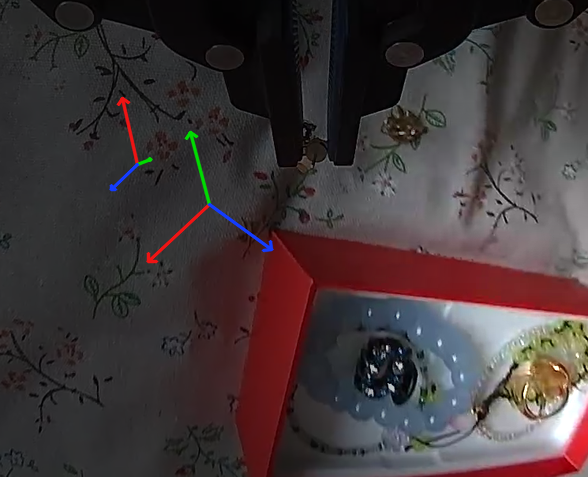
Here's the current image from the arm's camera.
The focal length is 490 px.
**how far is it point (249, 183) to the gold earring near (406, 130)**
0.068 m

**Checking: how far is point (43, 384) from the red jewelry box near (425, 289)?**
0.154 m

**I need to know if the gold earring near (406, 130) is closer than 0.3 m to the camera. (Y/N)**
Y

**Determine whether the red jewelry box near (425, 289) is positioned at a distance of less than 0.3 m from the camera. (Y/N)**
Y

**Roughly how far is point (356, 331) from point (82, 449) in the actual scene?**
0.131 m

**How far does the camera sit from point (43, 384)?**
0.174 m

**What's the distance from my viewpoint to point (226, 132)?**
0.169 m

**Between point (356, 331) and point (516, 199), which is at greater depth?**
Point (516, 199)

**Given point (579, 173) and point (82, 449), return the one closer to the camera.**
Point (82, 449)

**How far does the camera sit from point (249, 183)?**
0.176 m

